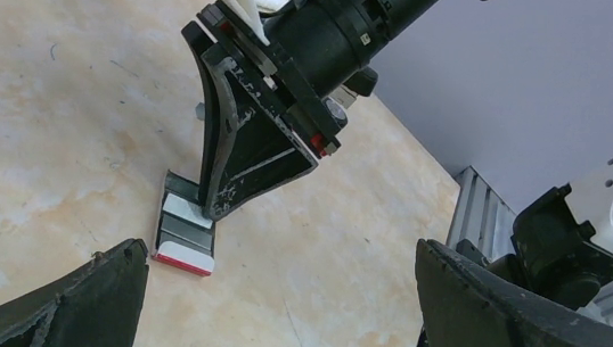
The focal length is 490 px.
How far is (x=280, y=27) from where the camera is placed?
0.26m

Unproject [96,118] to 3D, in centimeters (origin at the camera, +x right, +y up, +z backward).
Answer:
(-14.5, 3.8, -33.2)

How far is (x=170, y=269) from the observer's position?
0.985 ft

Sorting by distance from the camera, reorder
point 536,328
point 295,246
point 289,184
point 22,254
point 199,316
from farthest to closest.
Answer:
1. point 289,184
2. point 295,246
3. point 199,316
4. point 22,254
5. point 536,328

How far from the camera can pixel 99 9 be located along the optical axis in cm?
40.7

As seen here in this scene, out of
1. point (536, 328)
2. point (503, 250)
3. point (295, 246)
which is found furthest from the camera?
point (503, 250)

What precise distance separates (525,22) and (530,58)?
0.05 metres

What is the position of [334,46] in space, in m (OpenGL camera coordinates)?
(0.014, 0.068, -0.265)

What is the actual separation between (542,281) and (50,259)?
38.3 centimetres

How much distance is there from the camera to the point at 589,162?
0.72 metres

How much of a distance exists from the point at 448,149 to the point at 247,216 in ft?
1.61

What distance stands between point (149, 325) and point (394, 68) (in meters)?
0.59

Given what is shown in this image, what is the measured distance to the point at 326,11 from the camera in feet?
0.86

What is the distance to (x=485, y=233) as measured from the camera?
66.3 centimetres

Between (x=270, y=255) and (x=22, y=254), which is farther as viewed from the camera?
(x=270, y=255)

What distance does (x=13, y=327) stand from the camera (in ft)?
0.26

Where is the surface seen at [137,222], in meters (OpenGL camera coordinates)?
(-0.107, -0.031, -0.304)

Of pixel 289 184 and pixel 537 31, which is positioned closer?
pixel 289 184

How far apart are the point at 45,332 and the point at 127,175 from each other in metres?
0.25

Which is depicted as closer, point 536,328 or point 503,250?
point 536,328

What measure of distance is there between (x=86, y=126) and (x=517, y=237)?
0.38 m

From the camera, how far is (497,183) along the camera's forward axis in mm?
778

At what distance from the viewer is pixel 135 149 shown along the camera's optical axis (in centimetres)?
33.9
